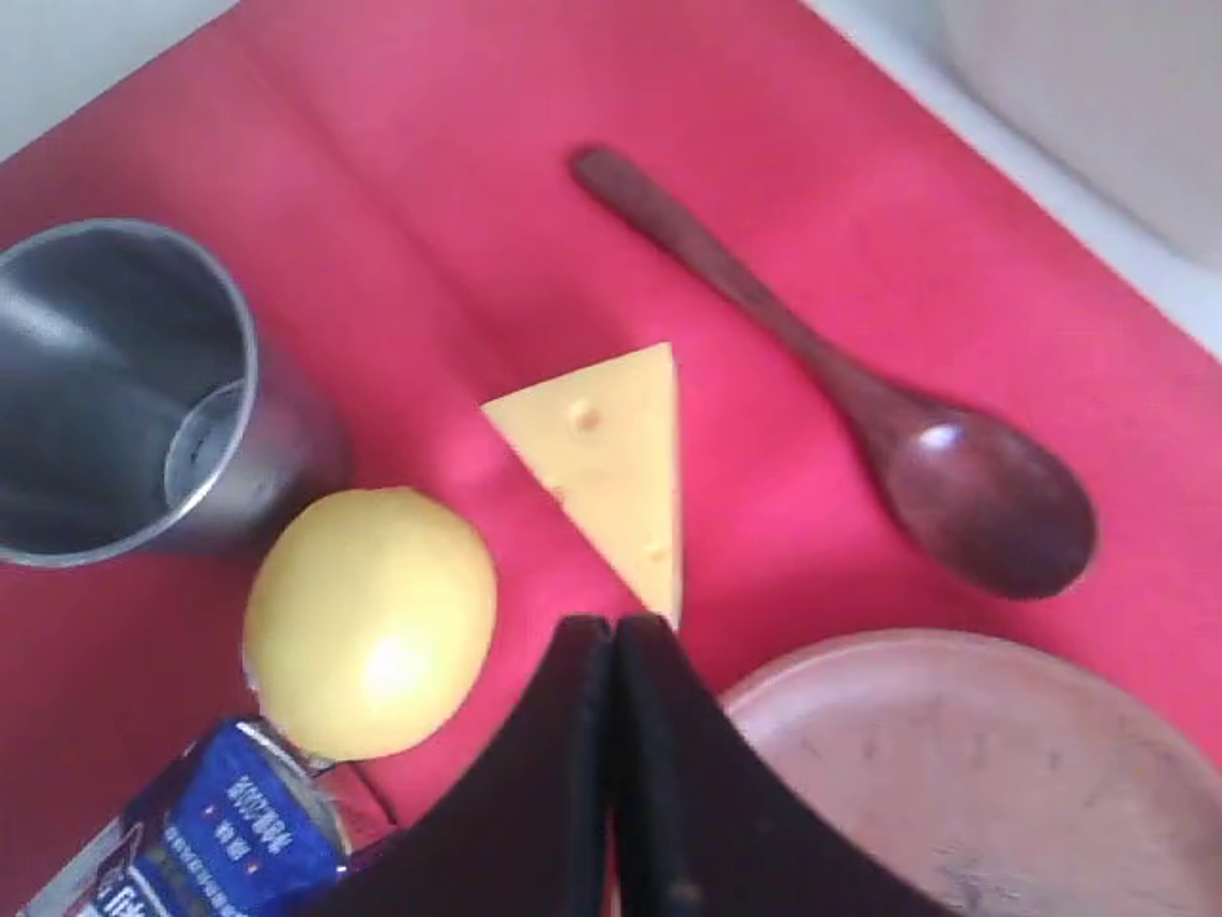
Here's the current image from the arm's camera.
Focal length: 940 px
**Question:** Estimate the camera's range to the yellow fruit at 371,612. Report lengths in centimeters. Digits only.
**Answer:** 20.8

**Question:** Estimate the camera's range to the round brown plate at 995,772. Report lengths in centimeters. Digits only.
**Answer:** 22.1

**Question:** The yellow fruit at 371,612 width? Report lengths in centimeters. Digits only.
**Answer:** 5.5

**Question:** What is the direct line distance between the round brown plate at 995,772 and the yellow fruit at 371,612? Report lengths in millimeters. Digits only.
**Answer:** 148

